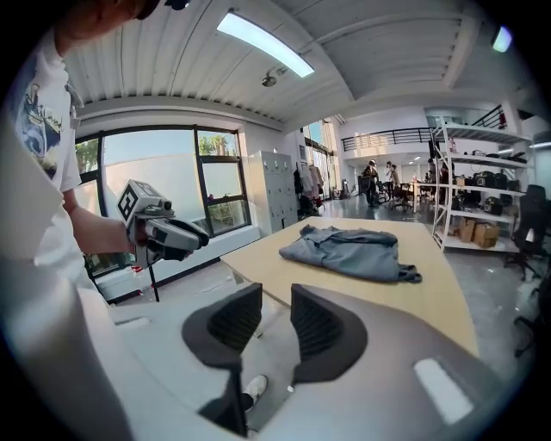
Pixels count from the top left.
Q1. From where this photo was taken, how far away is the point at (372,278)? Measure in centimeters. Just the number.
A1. 33.9

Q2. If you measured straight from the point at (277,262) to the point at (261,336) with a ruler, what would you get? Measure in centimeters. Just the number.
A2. 80.7

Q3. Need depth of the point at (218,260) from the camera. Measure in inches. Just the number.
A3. 86.5

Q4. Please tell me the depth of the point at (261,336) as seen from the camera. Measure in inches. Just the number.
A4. 33.0

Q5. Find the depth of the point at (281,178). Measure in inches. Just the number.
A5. 104.2

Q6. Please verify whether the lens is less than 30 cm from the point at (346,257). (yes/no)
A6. no

